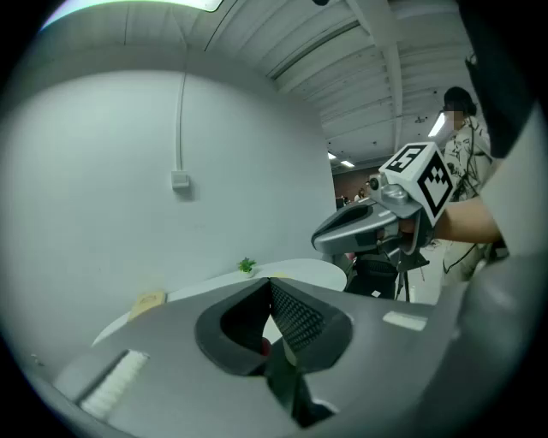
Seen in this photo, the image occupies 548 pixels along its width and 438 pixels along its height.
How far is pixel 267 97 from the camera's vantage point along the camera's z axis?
3.432 feet

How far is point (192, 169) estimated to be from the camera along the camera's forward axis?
0.636 meters

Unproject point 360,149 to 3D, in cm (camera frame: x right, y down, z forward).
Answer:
(333.9, -255.0, 398.1)

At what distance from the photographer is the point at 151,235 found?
498 mm

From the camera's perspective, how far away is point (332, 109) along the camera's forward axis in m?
1.855

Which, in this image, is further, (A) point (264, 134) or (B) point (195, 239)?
(A) point (264, 134)

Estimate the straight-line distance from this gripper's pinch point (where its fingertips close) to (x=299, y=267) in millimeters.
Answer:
667

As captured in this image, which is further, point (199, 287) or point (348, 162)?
point (348, 162)

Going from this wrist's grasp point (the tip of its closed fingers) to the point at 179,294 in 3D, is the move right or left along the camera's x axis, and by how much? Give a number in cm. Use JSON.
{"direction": "left", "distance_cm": 48.3}

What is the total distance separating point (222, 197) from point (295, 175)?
0.808 meters

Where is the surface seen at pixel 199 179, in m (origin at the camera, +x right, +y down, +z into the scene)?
(-0.409, -0.215, 0.668)

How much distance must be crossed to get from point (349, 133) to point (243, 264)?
3770 millimetres

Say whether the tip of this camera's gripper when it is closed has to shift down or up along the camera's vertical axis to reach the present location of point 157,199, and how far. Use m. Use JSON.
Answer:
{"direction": "up", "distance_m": 0.138}

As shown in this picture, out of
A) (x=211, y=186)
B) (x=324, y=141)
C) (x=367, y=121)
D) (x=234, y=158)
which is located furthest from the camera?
(x=367, y=121)

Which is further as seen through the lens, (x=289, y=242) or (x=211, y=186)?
(x=289, y=242)

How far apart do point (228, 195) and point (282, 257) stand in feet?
2.295

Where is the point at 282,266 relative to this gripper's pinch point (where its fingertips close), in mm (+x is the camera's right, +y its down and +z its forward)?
(62, 251, 643)

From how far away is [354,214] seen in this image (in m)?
0.184

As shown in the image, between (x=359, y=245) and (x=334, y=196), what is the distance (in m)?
2.101

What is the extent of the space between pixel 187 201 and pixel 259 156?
633 millimetres

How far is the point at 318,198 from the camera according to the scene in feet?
5.170

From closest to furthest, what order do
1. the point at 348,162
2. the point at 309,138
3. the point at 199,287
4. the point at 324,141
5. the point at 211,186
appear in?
1. the point at 199,287
2. the point at 211,186
3. the point at 309,138
4. the point at 324,141
5. the point at 348,162

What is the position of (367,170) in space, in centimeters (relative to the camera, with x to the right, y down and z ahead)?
(446.8, -214.3, 499.3)

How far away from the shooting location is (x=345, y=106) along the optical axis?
1729mm

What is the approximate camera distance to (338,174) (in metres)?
5.591

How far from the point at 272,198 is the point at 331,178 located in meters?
1.392

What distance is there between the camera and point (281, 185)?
1122mm
